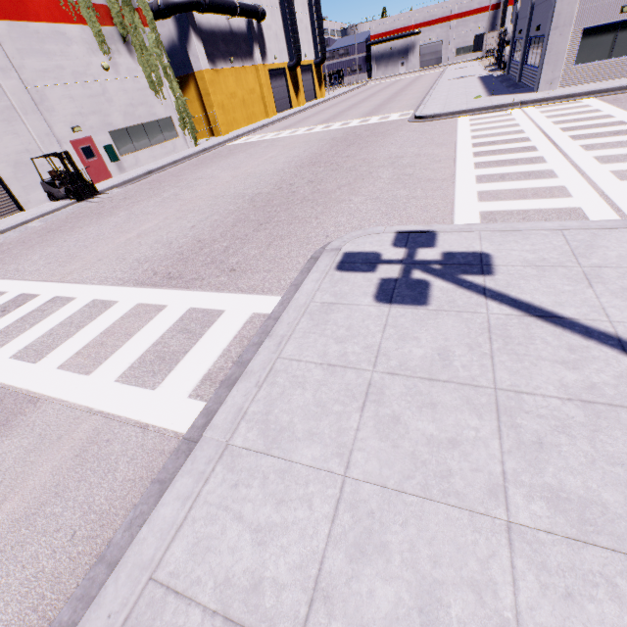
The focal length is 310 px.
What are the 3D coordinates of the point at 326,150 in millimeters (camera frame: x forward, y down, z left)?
(16234, -8447, -685)

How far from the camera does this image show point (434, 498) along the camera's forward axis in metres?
2.51

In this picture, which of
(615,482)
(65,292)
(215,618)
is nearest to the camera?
(215,618)

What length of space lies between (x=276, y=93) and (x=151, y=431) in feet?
149

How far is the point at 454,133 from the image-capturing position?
1409 centimetres

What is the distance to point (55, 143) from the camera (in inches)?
664

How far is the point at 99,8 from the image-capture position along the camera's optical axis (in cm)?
1862

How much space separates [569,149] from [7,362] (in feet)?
49.5

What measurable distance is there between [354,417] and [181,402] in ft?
7.74

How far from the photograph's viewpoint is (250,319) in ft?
17.6

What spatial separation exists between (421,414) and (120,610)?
286 cm

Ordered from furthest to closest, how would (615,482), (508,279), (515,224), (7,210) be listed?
(7,210) → (515,224) → (508,279) → (615,482)

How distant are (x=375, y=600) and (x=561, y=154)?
12.1 meters

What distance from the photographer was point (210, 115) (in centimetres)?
2852

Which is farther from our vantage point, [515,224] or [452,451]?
[515,224]

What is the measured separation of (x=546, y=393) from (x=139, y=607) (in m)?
3.87

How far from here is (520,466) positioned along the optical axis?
258 cm

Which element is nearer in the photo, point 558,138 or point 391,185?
point 391,185

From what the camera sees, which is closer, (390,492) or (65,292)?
(390,492)

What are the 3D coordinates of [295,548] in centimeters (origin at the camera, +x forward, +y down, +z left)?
(242, 181, 14)

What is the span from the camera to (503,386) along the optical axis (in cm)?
320

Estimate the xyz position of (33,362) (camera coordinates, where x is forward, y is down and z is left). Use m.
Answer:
(5.49, 0.87, 4.90)

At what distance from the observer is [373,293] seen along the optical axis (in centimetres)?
489
